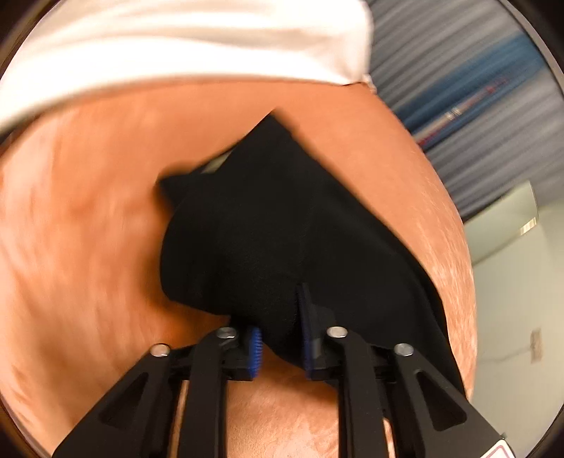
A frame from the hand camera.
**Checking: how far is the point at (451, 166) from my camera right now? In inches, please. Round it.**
Roughly 59in.

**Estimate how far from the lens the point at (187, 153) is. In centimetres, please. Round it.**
Roughly 17cm from the viewpoint.

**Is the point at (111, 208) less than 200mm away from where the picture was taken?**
Yes

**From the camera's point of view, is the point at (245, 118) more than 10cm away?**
Yes

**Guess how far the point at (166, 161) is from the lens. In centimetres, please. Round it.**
16cm.

